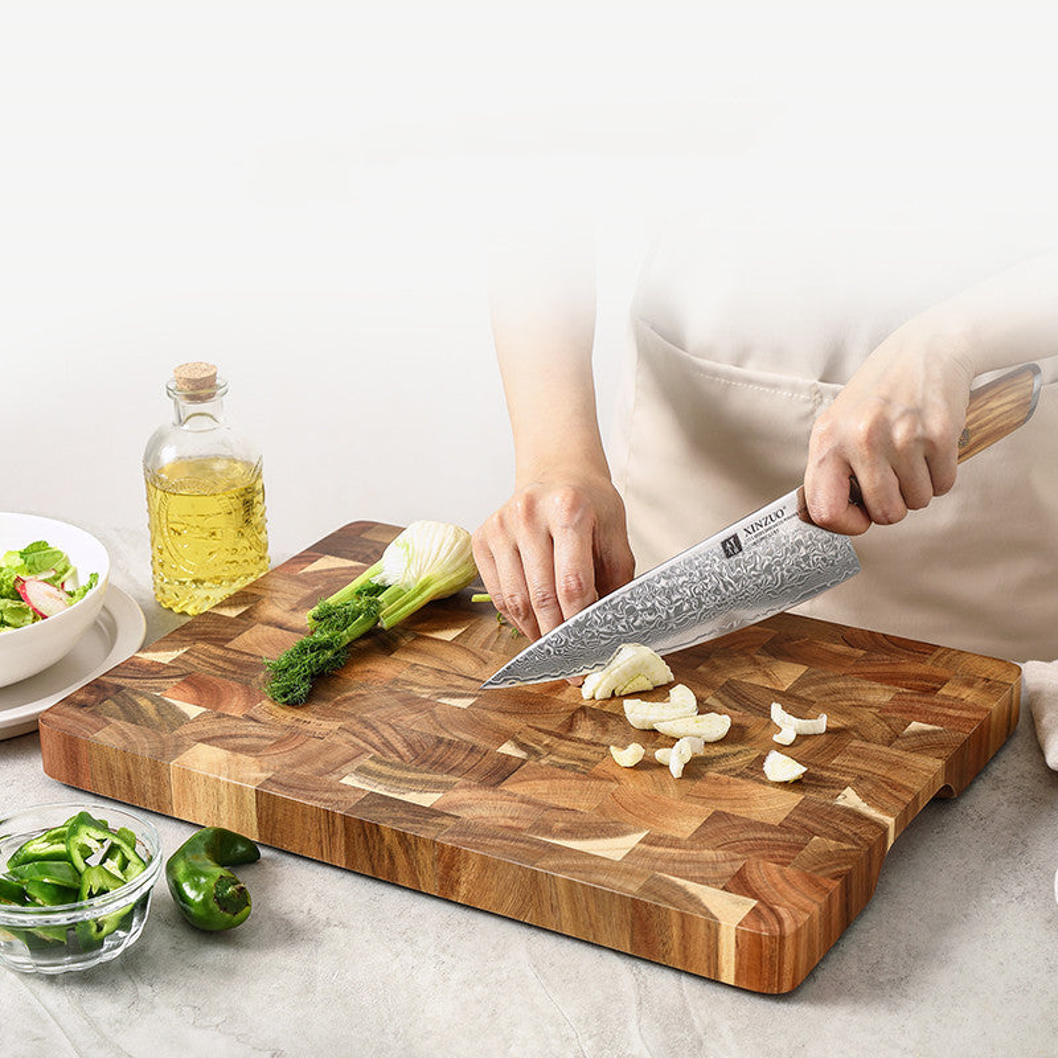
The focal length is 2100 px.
The image puts the chef knife seen at 739,566 at a depth of 112.5 cm.
The depth at the glass oil bottle seen at 201,499 is 123.9 cm.
The camera is separated from the spot at 462,713 by 110.1 cm.
In camera coordinates, the whole green pepper seen at 210,878 has a depth of 96.6 cm.
Of the wooden cutting board seen at 549,767 and the spot at 622,254, the camera is farther from the spot at 622,254.
From the glass oil bottle seen at 201,499 to the wooden cutting board seen at 549,767 it is 31.1 cm.
